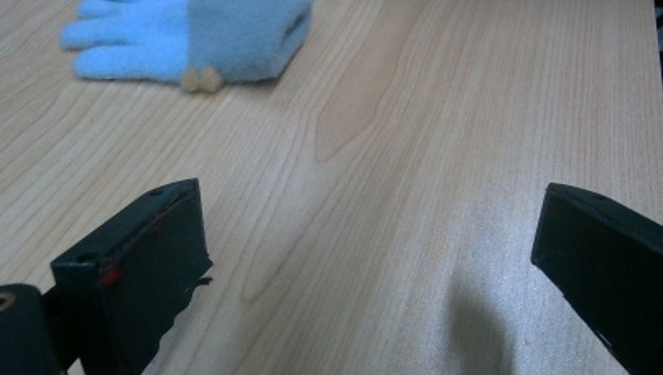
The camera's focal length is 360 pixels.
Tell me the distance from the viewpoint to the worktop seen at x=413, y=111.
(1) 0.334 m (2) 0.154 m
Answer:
(2)
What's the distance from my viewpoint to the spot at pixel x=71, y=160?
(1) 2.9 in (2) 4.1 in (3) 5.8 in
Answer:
(3)
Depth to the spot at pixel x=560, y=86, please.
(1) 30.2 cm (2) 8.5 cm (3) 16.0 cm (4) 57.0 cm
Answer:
(3)
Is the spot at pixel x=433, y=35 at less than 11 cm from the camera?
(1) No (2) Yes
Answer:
(1)
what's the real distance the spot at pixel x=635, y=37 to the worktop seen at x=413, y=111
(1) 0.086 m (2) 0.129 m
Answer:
(2)
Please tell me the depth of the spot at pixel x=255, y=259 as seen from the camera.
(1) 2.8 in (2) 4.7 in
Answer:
(2)
